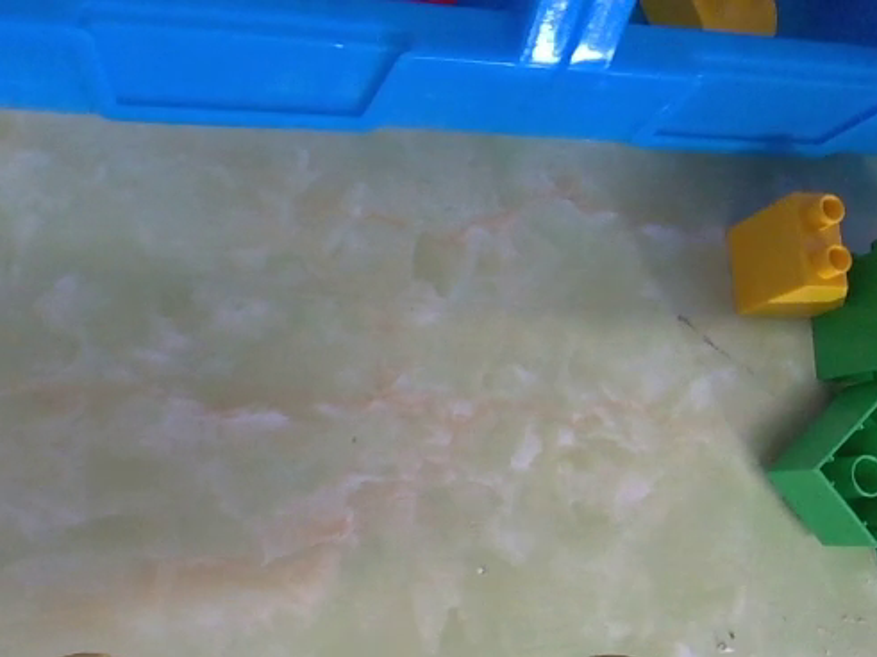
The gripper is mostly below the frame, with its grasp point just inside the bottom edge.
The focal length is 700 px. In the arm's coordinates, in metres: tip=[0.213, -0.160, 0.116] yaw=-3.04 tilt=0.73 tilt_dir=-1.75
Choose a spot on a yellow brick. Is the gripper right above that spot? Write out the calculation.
Yellow brick: pixel (790, 259)
Going straight down, the gripper lands at: (258, 600)
Gap right in the image ≈ 0.161 m
Gap up in the image ≈ 0.105 m
Image right, in the arm's axes = (cos(yaw), sin(yaw)) = (cos(-3.04), sin(-3.04)) = (-0.995, -0.101)
Image up, in the arm's axes = (-sin(yaw), cos(yaw)) = (0.101, -0.995)
Move = gap right × image right + gap up × image up = 0.161 × (-0.995, -0.101) + 0.105 × (0.101, -0.995) = (-0.150, -0.121) m
Goal = tip + move = (0.213, -0.160) + (-0.150, -0.121) = (0.063, -0.281) m
Length of the move = √((-0.150)² + (-0.121)²) = 0.193 m
Lined up (within 0.02 m)? 0.193 ≥ 0.02, so no
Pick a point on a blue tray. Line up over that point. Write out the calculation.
Blue tray: pixel (508, 66)
Going straight down, the gripper lands at: (258, 600)
Gap right in the image ≈ 0.050 m
Gap up in the image ≈ 0.130 m
Image right, in the arm's axes = (cos(yaw), sin(yaw)) = (cos(-3.04), sin(-3.04)) = (-0.995, -0.101)
Image up, in the arm's axes = (-sin(yaw), cos(yaw)) = (0.101, -0.995)
Move = gap right × image right + gap up × image up = 0.050 × (-0.995, -0.101) + 0.130 × (0.101, -0.995) = (-0.037, -0.134) m
Goal = tip + move = (0.213, -0.160) + (-0.037, -0.134) = (0.176, -0.294) m
Length of the move = √((-0.037)² + (-0.134)²) = 0.139 m
Lined up before the move (within 0.02 m)? 0.139 ≥ 0.02, so no
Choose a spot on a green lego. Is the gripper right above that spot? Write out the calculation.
Green lego: pixel (861, 340)
Going straight down, the gripper lands at: (258, 600)
Gap right in the image ≈ 0.194 m
Gap up in the image ≈ 0.084 m
Image right, in the arm's axes = (cos(yaw), sin(yaw)) = (cos(-3.04), sin(-3.04)) = (-0.995, -0.101)
Image up, in the arm's axes = (-sin(yaw), cos(yaw)) = (0.101, -0.995)
Move = gap right × image right + gap up × image up = 0.194 × (-0.995, -0.101) + 0.084 × (0.101, -0.995) = (-0.185, -0.103) m
Goal = tip + move = (0.213, -0.160) + (-0.185, -0.103) = (0.028, -0.263) m
Length of the move = √((-0.185)² + (-0.103)²) = 0.212 m
Lined up (within 0.02 m)? 0.212 ≥ 0.02, so no
